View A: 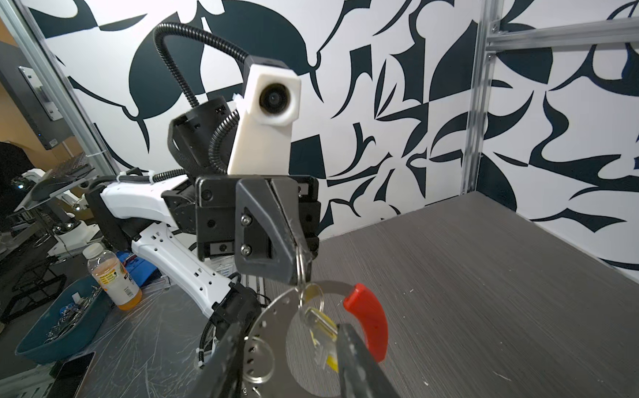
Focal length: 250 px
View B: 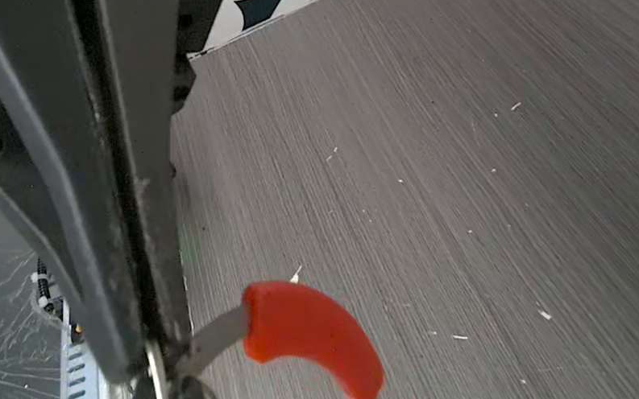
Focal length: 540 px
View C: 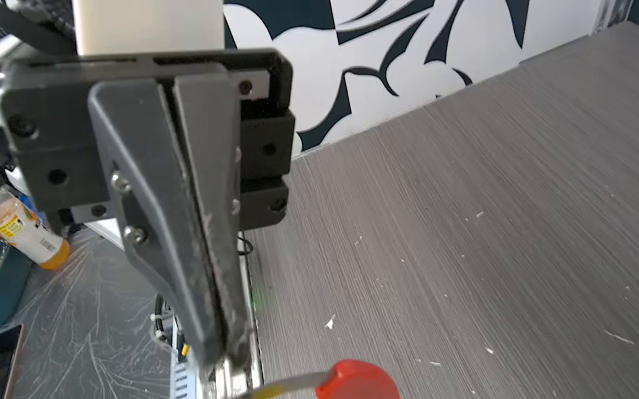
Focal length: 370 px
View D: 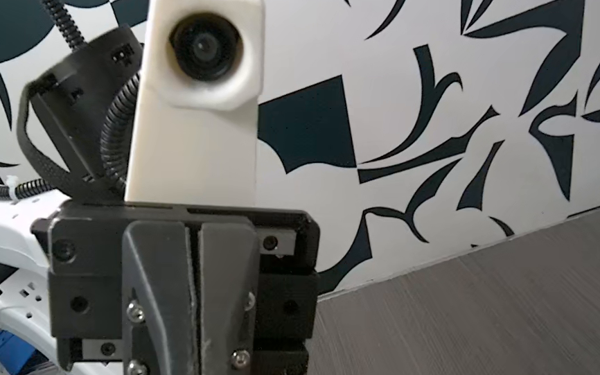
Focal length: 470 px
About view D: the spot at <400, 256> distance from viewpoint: 81.6 cm
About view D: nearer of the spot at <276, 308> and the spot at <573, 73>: the spot at <276, 308>
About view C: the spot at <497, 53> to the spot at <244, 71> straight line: 74.4 cm
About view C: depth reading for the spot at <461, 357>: 42.3 cm
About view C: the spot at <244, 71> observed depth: 14.4 cm
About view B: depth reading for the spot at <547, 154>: 51.5 cm
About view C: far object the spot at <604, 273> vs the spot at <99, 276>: the spot at <99, 276>
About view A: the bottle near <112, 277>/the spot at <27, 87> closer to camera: the spot at <27, 87>
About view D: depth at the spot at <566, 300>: 62.9 cm
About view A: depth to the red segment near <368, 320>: 13.3 cm
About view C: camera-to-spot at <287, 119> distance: 15.5 cm
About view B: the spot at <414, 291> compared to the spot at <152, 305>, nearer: the spot at <152, 305>
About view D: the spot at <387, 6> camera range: 64.7 cm
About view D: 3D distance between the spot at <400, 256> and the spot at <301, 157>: 25.3 cm
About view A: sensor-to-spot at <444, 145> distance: 82.6 cm
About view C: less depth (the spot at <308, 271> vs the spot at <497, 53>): the spot at <308, 271>
